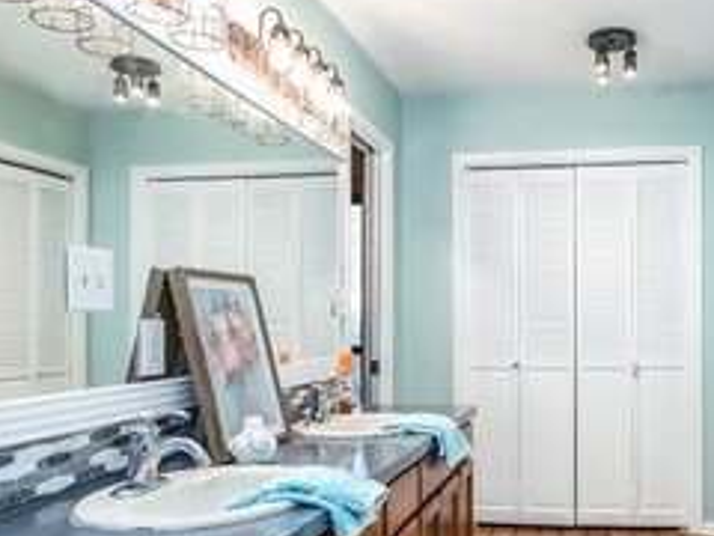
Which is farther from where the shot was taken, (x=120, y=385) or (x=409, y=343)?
(x=409, y=343)

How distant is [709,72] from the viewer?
4.12 metres

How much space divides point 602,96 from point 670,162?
52 centimetres

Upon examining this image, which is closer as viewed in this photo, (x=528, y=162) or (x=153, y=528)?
(x=153, y=528)

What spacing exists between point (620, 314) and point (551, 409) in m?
0.65

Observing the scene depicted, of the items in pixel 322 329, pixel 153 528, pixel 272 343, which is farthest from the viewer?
pixel 322 329

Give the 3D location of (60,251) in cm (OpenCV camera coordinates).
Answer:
(-57, -1, 176)

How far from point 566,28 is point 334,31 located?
100 centimetres

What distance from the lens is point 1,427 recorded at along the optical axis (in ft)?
4.79

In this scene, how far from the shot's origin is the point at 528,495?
14.2 ft

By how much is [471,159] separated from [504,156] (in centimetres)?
18

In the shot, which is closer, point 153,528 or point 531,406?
point 153,528

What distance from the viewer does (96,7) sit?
6.15 ft

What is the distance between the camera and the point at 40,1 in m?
1.73

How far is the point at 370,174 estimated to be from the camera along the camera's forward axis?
431cm

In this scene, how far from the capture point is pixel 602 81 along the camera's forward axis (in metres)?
3.86

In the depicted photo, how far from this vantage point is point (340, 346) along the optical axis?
3.31m

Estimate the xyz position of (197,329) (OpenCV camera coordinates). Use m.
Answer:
(-0.36, 0.16, 2.04)

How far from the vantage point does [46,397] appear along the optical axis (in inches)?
63.0

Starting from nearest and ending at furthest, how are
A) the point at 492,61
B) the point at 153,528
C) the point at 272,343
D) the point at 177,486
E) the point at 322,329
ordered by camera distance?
the point at 153,528 < the point at 177,486 < the point at 272,343 < the point at 322,329 < the point at 492,61

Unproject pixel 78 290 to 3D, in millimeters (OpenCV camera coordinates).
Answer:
(-545, 62, 1780)

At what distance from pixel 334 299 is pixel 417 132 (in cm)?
176

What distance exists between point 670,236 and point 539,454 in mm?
1395
